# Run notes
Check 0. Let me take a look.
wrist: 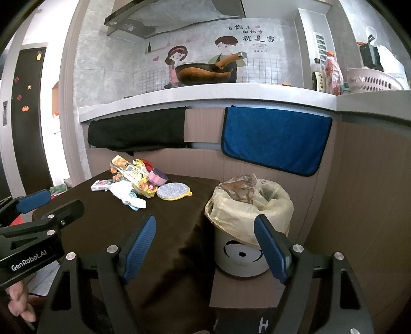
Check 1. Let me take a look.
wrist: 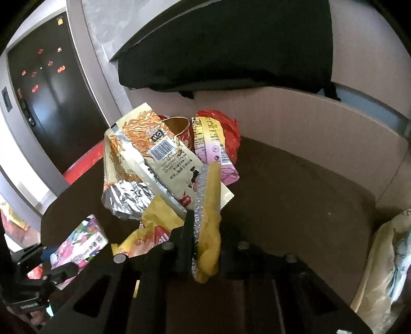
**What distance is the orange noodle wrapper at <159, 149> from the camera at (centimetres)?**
17.3 cm

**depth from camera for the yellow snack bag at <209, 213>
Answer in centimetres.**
9.6 cm

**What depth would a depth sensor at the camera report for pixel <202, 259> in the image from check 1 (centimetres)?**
7.7 cm

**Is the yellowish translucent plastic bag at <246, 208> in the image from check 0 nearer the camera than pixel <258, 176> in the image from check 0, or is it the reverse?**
the yellowish translucent plastic bag at <246, 208> in the image from check 0

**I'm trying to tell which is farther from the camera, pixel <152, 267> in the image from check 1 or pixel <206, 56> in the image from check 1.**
pixel <206, 56> in the image from check 1

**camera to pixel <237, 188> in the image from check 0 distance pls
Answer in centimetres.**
46.0 cm

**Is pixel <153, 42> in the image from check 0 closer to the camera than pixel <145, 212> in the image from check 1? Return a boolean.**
false

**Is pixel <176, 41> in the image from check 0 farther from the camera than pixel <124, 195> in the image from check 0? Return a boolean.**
true

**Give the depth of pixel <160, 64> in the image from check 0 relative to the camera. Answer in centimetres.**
102.2 cm

